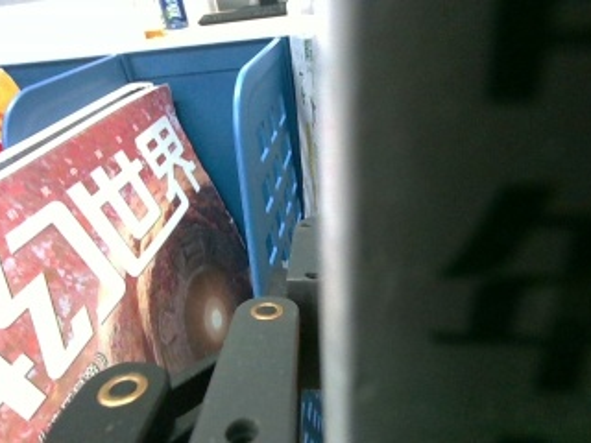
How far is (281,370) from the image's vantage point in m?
0.069

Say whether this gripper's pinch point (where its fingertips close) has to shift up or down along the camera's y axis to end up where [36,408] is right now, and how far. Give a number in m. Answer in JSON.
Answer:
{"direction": "down", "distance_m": 0.042}

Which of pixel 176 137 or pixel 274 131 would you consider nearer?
pixel 274 131

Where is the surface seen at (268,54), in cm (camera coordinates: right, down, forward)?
(-1.0, -6.6, 16.0)

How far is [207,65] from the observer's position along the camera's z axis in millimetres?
201

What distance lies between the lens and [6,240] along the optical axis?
116mm

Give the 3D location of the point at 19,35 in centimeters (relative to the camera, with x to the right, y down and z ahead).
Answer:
(-85.8, -58.0, 131.4)

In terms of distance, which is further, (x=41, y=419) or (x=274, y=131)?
(x=274, y=131)

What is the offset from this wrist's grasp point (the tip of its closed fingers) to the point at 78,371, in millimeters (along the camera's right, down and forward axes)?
(-84, 37, 15)

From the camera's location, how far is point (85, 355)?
0.425 ft

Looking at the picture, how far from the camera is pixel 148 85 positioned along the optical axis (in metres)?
0.204

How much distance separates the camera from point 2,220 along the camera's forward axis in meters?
0.117

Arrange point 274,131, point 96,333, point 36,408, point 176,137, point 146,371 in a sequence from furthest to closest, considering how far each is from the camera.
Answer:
point 176,137 → point 274,131 → point 96,333 → point 36,408 → point 146,371

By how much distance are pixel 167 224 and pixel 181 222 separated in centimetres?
1.2

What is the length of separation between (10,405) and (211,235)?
11.7cm

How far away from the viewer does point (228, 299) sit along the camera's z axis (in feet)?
0.703

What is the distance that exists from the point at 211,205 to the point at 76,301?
9.9 cm

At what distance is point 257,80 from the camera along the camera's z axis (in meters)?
0.145

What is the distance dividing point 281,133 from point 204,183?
61 millimetres

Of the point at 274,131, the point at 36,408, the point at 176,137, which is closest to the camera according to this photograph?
the point at 36,408

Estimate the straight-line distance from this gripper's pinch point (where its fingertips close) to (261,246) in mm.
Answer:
42

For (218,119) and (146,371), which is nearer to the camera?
(146,371)

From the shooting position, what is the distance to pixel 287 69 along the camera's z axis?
191 millimetres

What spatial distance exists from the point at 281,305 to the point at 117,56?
6.77 inches

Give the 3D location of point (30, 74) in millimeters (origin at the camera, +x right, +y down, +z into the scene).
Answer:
(-137, -76, 218)

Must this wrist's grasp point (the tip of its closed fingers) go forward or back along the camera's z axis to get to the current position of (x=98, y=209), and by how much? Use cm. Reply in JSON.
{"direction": "forward", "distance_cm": 3.6}

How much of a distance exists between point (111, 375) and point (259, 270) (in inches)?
2.84
